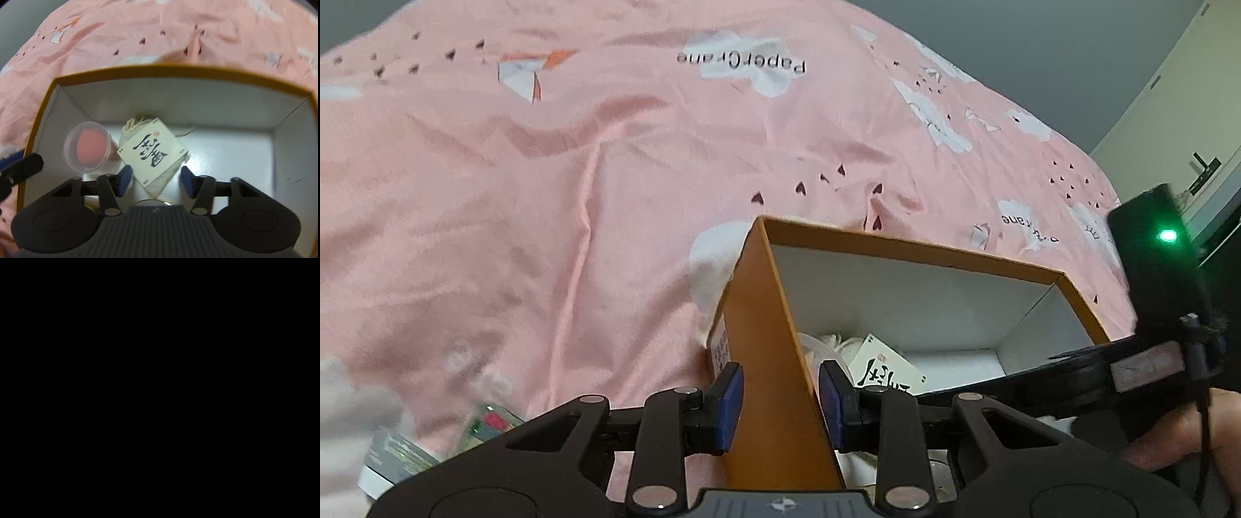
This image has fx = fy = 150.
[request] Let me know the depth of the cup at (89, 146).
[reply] 16.8 centimetres.
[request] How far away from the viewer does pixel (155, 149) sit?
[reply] 17.5 centimetres.
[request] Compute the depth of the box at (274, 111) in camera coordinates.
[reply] 14.0 centimetres.
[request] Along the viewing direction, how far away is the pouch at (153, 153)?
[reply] 17.4 centimetres.
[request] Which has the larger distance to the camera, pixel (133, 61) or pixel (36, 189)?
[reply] Pixel (133, 61).
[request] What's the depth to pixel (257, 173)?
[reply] 17.6 centimetres.
